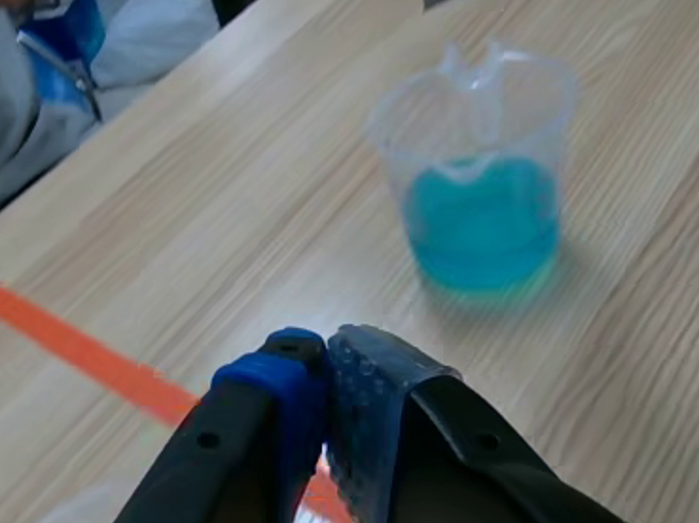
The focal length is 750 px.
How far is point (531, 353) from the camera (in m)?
0.35
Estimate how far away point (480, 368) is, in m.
0.35
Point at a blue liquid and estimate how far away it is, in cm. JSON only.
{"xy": [482, 234], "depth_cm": 34.0}
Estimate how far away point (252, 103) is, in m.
0.55
